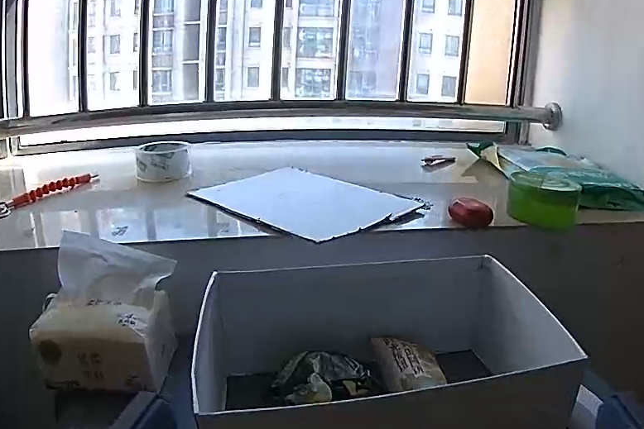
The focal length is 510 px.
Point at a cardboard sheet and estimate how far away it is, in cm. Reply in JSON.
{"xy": [318, 208], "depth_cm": 64.4}
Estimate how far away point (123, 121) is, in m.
0.84
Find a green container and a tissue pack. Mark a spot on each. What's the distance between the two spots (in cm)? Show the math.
Green container: at (544, 197), depth ≈ 64.2 cm
Tissue pack: at (102, 331), depth ≈ 42.1 cm
Difference across the image ≈ 49.4 cm
Depth difference = 64.2 - 42.1 = 22.1 cm
Total distance = sqrt(difference across the image^2 + depth difference^2) = sqrt(49.4^2 + 22.1^2) = 54.1 cm
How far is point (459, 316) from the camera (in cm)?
55.7
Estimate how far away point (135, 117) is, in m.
0.85
